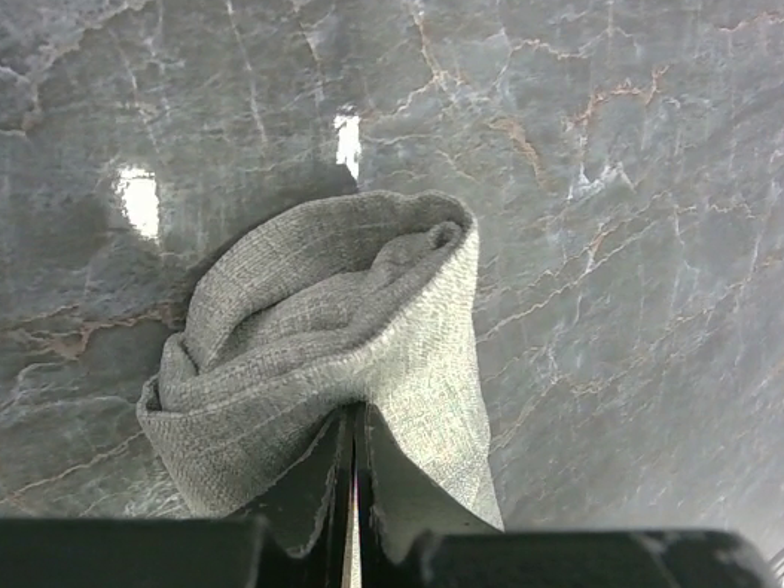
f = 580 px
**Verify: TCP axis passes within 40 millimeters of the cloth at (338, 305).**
yes

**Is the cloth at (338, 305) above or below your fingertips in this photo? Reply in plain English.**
The cloth at (338, 305) appears above the fingertips in the photo.

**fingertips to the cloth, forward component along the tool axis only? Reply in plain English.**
Around 12 millimeters to go.

